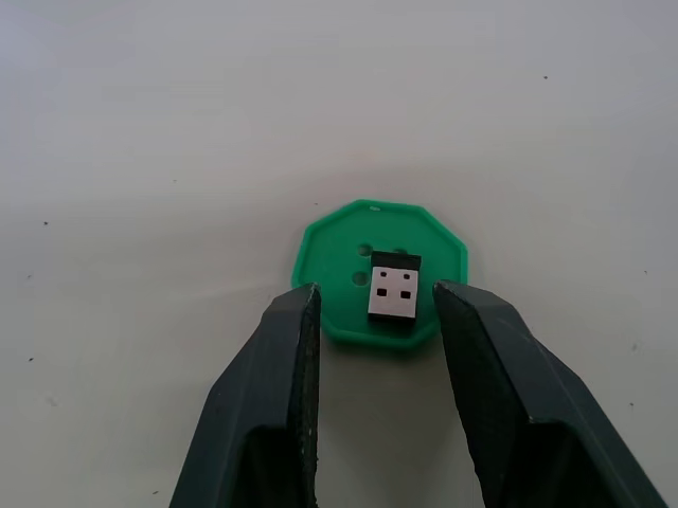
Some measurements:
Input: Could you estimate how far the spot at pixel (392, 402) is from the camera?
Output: 9.7 centimetres
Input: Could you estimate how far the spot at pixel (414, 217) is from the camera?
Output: 12.5 centimetres
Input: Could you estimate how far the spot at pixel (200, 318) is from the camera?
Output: 11.5 centimetres
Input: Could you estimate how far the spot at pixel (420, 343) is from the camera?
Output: 10.3 centimetres
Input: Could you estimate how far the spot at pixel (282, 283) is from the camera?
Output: 12.2 centimetres
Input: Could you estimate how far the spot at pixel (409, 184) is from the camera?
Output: 14.6 centimetres
